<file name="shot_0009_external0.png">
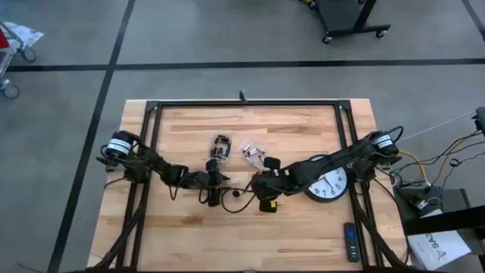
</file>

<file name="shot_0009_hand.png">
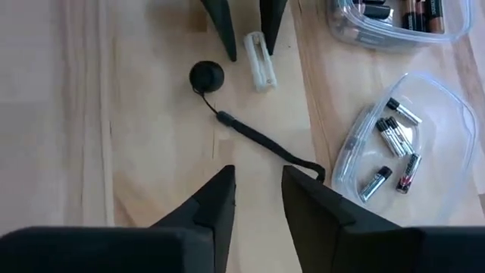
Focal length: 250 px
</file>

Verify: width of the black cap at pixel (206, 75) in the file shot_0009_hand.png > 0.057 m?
Nope
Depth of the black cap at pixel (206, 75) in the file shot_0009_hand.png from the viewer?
0.209 m
